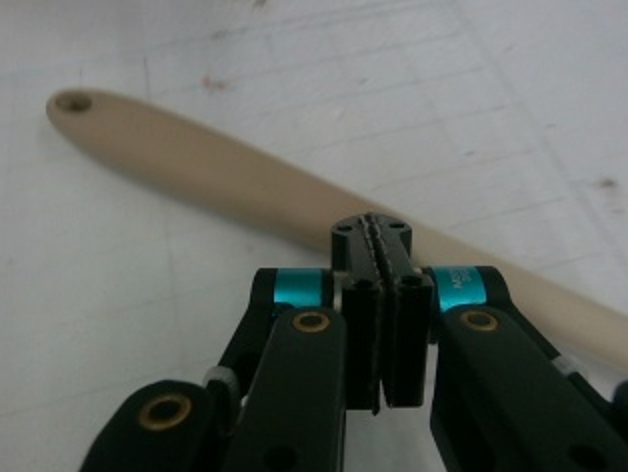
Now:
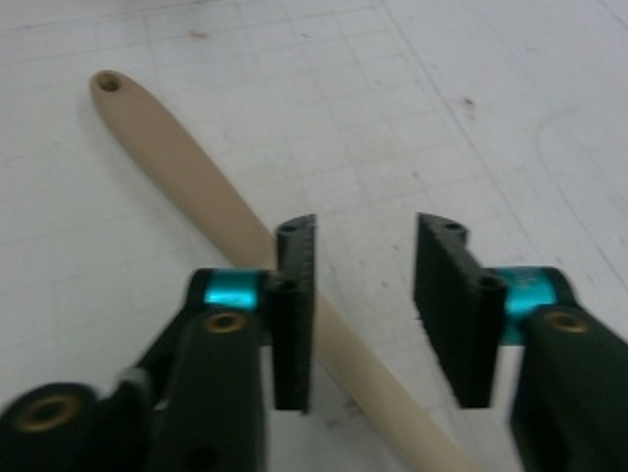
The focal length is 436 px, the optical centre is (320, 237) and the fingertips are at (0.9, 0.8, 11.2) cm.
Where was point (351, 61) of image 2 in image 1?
[428, 119]
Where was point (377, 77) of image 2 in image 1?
[468, 144]
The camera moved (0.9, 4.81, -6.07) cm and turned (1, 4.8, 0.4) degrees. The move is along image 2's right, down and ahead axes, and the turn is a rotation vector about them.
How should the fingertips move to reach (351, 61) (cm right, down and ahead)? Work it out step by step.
Same point in image 1: (428, 119)
Lens distortion: small
With the camera's turn undone = (428, 119) rotated by (-1, -4.8, -0.4) degrees = (389, 128)
Disparity in y = 128 - 61 = 67 px
Pixels from centre = 128 - 237 = -109 px
Depth = (focal length * move down - pixels from centre * move ahead) / disparity = (436 * 4.81 - (-109) * (-6.07)) / 67 = (2097.16 - 661.63) / 67 = 1435.53 / 67 = 21.4 cm
Right of the camera = (x - centre x) * depth / focal length = (351 - 320) * 21.4 / 436 = 1.5 cm
Down from the camera = (y - centre y) * depth / focal length = (61 - 237) * 21.4 / 436 = -8.6 cm
Offset = (right, down, depth) - fingertips = (1.5, -8.6, 21.4) - (0.9, 0.8, 11.2) = (0.6, -9.4, 10.2) cm
Is that point where the fingertips would close? no
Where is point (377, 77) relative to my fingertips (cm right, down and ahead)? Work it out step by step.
Same point in image 1: (468, 144)
Lens distortion: small
With the camera's turn undone = (468, 144) rotated by (-1, -4.8, -0.4) degrees = (427, 153)
Disparity in y = 153 - 77 = 76 px
Pixels from centre = 153 - 237 = -84 px
Depth = (focal length * move down - pixels from centre * move ahead) / disparity = (436 * 4.81 - (-84) * (-6.07)) / 76 = (2097.16 - 509.88) / 76 = 1587.28 / 76 = 20.9 cm
Right of the camera = (x - centre x) * depth / focal length = (377 - 320) * 20.9 / 436 = 2.7 cm
Down from the camera = (y - centre y) * depth / focal length = (77 - 237) * 20.9 / 436 = -7.7 cm
Offset = (right, down, depth) - fingertips = (2.7, -7.7, 20.9) - (0.9, 0.8, 11.2) = (1.8, -8.5, 9.7) cm
Is that point where the fingertips would close? no
